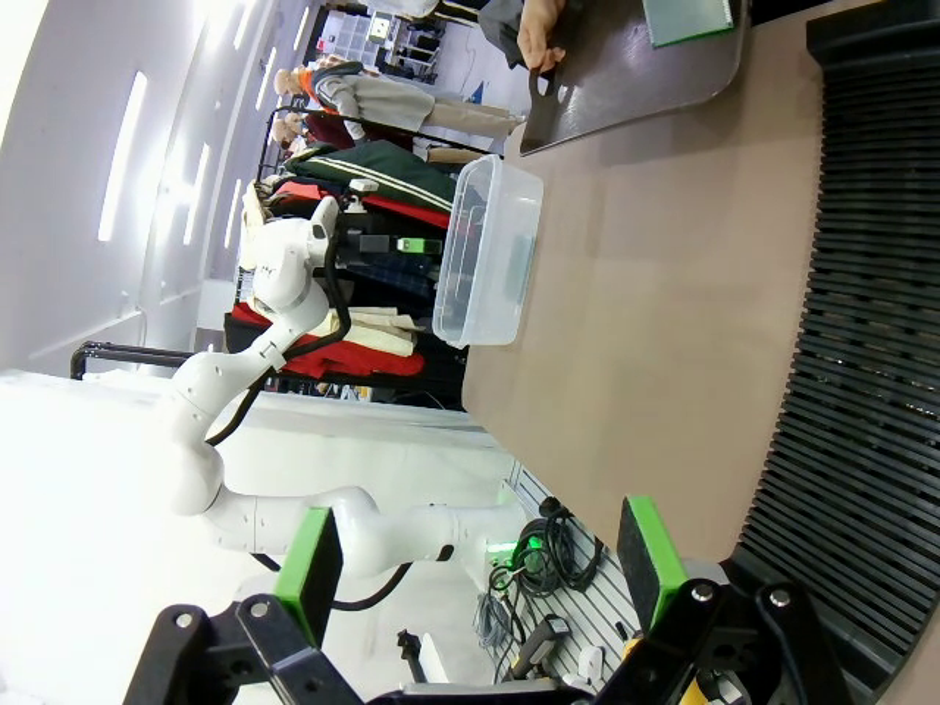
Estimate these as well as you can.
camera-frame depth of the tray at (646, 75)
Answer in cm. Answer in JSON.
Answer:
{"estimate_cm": 49.4}
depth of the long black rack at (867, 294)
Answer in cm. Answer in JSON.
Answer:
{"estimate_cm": 29.8}
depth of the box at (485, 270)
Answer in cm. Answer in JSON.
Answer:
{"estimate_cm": 82.0}
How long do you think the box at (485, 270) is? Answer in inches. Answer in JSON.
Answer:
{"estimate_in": 11.6}
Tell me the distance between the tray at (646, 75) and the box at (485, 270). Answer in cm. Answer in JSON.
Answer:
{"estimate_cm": 40.2}
